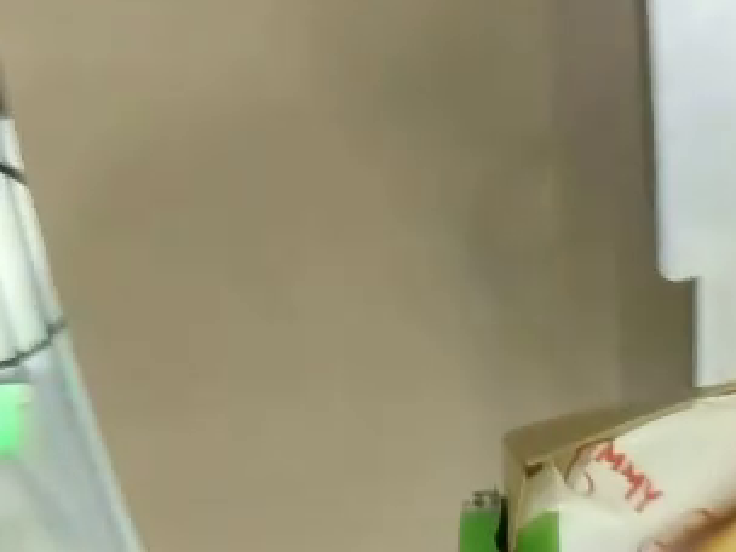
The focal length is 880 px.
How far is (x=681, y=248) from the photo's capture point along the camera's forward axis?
0.309 meters

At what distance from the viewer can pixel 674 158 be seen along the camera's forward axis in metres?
0.297

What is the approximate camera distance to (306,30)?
31.9cm

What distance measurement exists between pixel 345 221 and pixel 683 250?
13.1 cm

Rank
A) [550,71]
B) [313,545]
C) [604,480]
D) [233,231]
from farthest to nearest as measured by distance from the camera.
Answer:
[313,545]
[233,231]
[550,71]
[604,480]

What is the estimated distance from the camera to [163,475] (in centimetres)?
40.3

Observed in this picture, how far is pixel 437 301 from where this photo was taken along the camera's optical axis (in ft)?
1.165

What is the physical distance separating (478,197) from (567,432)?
20.1cm

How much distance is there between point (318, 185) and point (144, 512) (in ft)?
0.618

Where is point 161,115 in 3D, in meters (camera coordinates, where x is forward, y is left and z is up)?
(0.338, 0.082, 0.064)

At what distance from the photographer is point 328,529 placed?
40.4 cm

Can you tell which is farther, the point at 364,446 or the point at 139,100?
the point at 364,446

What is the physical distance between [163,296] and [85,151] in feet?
0.228

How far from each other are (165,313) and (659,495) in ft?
0.864

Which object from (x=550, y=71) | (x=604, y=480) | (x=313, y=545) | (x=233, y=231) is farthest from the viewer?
(x=313, y=545)

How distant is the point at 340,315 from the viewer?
36.2 centimetres

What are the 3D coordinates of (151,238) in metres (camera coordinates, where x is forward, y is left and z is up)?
(0.357, 0.090, 0.016)

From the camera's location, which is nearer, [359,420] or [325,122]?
[325,122]

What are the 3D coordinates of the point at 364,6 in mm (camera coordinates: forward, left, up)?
(314, 3, 99)

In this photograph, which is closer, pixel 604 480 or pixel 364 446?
pixel 604 480

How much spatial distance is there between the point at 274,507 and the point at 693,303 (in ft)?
0.695

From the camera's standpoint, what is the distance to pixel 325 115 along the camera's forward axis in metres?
0.331

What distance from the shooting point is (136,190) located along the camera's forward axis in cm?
35.0
